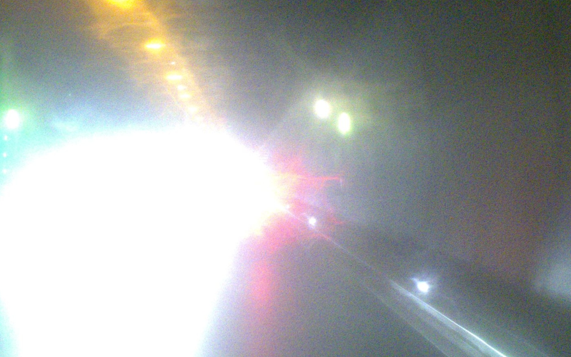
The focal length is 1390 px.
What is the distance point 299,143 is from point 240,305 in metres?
3.20

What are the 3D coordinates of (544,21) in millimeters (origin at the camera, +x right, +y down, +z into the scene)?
(3001, -1804, 16152)

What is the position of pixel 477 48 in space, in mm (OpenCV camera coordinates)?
(2849, -1926, 20734)

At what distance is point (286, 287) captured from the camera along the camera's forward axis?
25815 millimetres

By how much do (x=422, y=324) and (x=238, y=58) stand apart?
100 ft

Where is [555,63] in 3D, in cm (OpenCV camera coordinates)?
(304, -128, 1576)

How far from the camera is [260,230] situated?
2603 cm

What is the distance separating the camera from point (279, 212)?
26.0 m

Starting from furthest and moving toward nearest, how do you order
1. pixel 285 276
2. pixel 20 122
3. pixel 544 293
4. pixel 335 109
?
pixel 335 109 → pixel 20 122 → pixel 285 276 → pixel 544 293

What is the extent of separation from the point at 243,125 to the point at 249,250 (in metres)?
2.33

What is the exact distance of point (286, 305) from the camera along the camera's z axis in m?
25.9

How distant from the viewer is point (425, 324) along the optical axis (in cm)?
1379

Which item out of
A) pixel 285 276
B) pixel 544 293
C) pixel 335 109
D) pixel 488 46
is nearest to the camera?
pixel 544 293

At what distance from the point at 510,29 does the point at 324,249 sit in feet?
28.3

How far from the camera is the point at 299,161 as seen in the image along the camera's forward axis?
26001mm

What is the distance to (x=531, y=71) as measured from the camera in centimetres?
1720

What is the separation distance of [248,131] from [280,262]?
252 cm

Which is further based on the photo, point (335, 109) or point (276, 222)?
point (335, 109)

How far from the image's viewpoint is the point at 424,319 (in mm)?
14189

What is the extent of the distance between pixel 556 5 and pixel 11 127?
27101 mm

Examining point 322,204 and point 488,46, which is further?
point 322,204

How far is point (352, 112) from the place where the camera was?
134ft

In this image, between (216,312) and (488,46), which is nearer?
(488,46)
